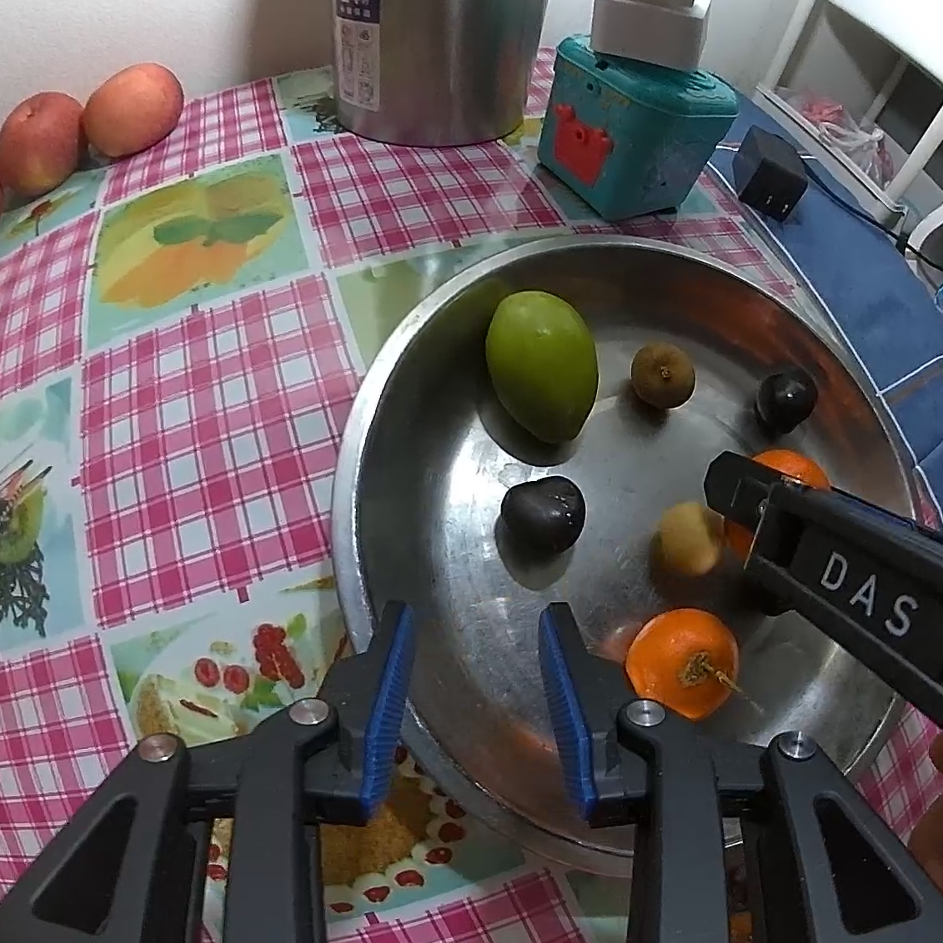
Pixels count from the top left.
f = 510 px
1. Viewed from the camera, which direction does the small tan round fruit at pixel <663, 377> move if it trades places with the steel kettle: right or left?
left
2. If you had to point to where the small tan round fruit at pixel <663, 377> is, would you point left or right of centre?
right
